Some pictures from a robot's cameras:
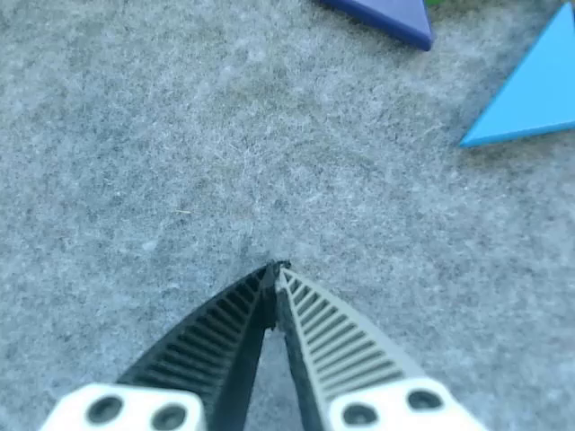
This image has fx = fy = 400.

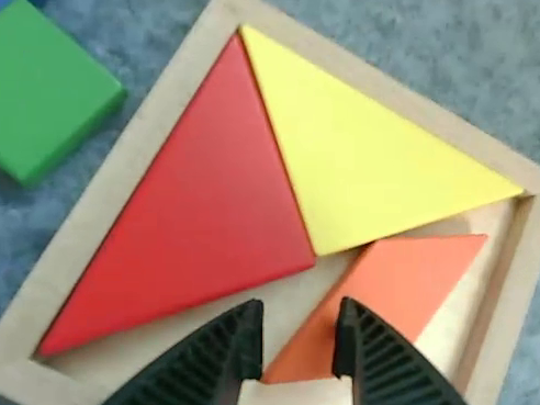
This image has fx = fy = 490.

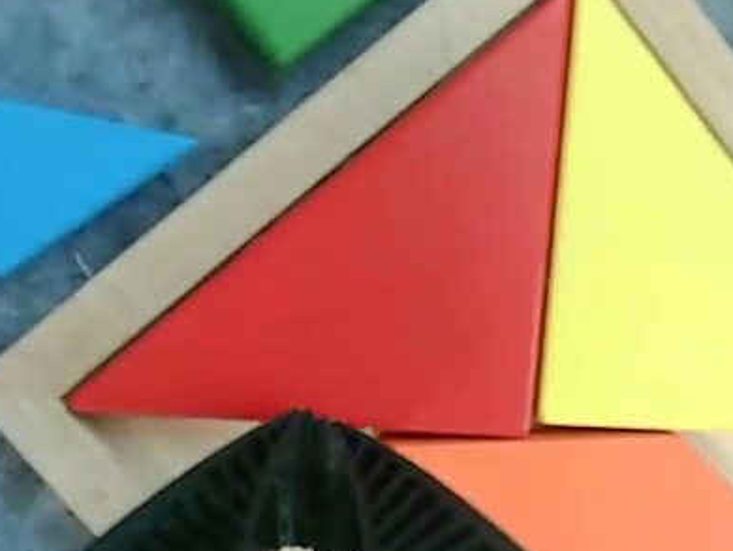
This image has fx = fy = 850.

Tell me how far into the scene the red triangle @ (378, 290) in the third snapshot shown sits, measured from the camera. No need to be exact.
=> 0.13 m
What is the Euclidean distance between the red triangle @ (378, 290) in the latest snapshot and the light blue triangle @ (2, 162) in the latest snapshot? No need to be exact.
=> 0.06 m
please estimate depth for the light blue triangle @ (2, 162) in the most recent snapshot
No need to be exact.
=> 0.12 m
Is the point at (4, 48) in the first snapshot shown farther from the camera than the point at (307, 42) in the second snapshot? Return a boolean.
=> true
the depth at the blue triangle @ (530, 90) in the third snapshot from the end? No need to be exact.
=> 0.12 m
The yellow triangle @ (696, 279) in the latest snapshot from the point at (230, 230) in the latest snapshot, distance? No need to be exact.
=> 0.07 m
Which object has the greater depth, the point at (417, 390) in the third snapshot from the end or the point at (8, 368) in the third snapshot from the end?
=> the point at (8, 368) in the third snapshot from the end
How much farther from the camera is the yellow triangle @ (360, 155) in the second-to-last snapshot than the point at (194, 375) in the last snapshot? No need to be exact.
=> 0.02 m
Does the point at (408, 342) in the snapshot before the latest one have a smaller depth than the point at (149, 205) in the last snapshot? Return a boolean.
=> true
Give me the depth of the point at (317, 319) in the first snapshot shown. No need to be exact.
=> 0.10 m
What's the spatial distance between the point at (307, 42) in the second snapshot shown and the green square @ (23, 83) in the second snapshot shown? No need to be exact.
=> 0.08 m
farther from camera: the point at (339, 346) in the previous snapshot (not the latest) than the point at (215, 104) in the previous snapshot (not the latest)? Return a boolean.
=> false
